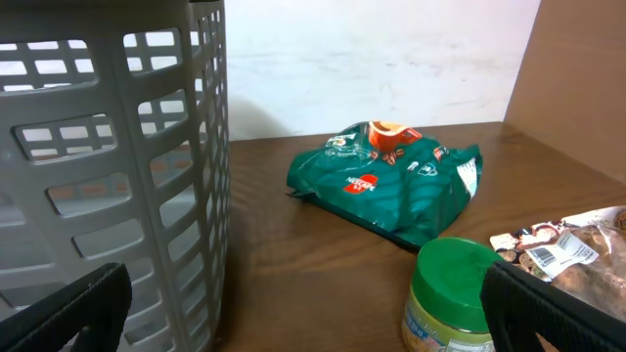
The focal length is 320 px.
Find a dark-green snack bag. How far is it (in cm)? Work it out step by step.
Position in the image: (392, 181)
Opposite edges: (325, 143), (465, 208)
Span in the image = sqrt((465 - 325)^2 + (208 - 143)^2) = 154 px
Actual span ≈ 18.9 cm
Distance = focal length * actual span / span in the image = 320 * 18.9 / 154 = 39.3 cm
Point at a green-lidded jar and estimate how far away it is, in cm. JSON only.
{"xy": [452, 292], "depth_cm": 20.3}
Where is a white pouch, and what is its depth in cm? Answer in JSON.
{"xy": [577, 243], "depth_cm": 30.3}
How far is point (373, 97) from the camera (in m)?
0.628
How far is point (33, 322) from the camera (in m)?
0.061
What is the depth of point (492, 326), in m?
0.090
